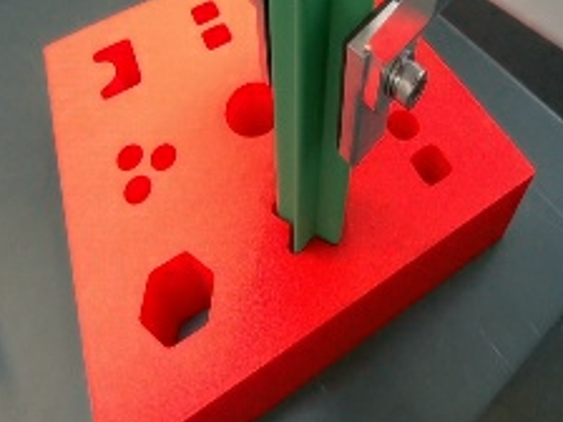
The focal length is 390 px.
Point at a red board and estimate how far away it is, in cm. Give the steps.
Pixel: (164, 151)
Endpoints: (98, 23), (341, 352)
Size in pixels = √((341 - 98)² + (352 - 23)²) = 409 px
Physical size ≈ 23.7 cm
Depth = focal length × physical size / size in pixels = 390 × 23.7 / 409 = 22.6 cm
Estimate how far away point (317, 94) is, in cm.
13.9
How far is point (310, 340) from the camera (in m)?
0.176
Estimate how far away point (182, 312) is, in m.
0.217
